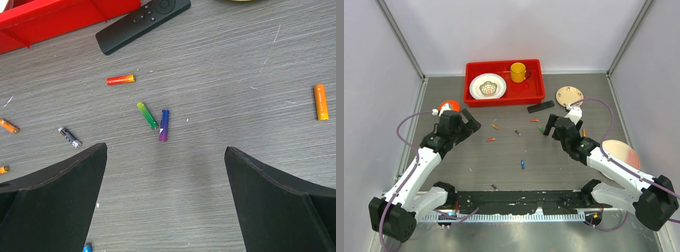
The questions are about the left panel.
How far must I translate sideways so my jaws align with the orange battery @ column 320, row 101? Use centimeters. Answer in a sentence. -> The left-right offset of the orange battery @ column 320, row 101 with respect to the end effector is 18.2 cm to the right.
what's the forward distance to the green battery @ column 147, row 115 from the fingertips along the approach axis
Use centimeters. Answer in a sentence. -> Looking down the gripper's axis, the fingertips are behind the green battery @ column 147, row 115 by 11.1 cm.
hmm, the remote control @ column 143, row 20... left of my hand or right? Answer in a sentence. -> To reach the remote control @ column 143, row 20, the hand has to go left.
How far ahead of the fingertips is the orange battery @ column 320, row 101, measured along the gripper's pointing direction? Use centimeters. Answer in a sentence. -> In the gripper's forward direction, the gap from the tips to the orange battery @ column 320, row 101 measures 9.6 cm.
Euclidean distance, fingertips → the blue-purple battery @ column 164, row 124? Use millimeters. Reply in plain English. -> Straight-line range from the fingertips to the blue-purple battery @ column 164, row 124: 127 mm.
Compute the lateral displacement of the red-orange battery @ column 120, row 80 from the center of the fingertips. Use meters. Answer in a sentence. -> Laterally, the red-orange battery @ column 120, row 80 lies away from the gripper tips by 0.068 m to the left.
